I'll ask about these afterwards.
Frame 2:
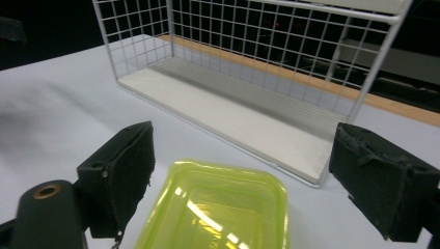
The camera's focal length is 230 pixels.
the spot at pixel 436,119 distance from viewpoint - 389 millimeters
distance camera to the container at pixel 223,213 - 238 millimeters
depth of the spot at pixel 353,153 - 78 millimeters
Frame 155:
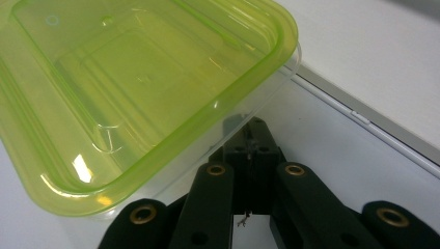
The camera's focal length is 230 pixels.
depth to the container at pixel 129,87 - 137 millimeters
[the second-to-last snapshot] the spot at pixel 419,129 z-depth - 355 millimeters
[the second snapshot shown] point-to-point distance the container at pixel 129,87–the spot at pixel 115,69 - 23 millimeters
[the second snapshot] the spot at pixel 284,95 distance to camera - 133 millimeters
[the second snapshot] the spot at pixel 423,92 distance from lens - 115 millimeters
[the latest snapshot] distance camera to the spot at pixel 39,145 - 114 millimeters
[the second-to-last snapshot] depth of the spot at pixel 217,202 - 247 millimeters
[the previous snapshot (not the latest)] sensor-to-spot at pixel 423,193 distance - 60 millimeters
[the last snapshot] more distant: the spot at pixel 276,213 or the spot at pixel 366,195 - the spot at pixel 366,195
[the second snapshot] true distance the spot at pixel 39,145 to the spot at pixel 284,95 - 135 millimeters
